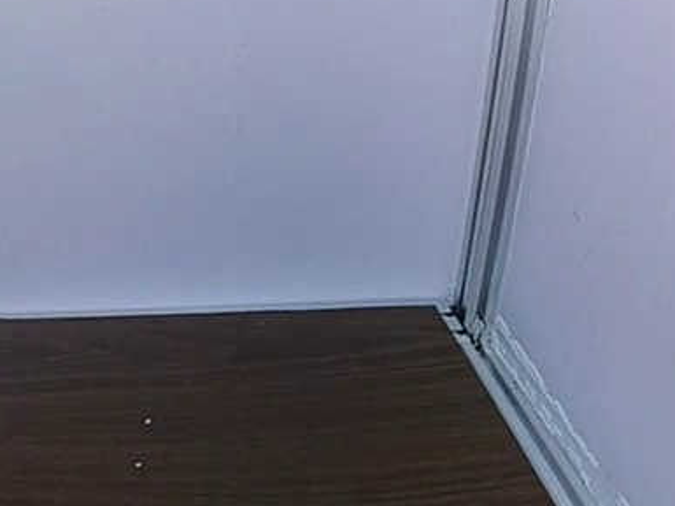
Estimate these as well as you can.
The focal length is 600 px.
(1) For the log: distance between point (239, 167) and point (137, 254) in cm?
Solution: Roughly 10.6 centimeters.
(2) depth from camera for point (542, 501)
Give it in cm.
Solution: Roughly 29.0 centimeters.
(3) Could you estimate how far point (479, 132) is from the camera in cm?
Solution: Roughly 46.3 centimeters.
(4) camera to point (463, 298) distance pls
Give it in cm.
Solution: Roughly 50.9 centimeters.
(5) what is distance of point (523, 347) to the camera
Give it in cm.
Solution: Roughly 45.1 centimeters.
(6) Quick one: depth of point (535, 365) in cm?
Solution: Roughly 43.0 centimeters.
